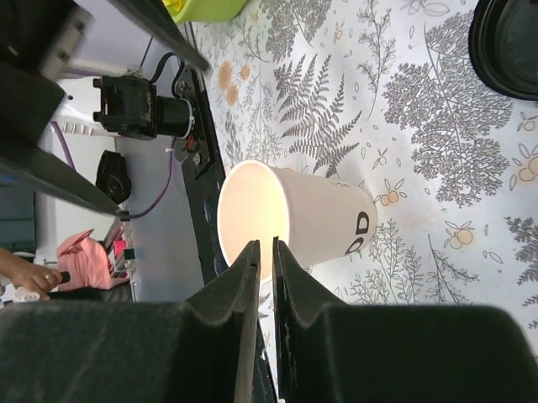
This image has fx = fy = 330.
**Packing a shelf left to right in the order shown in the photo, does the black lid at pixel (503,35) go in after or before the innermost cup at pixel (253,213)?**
After.

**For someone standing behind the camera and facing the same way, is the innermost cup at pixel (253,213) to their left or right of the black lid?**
Left.

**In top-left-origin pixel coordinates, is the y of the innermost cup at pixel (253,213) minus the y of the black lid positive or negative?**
Positive.

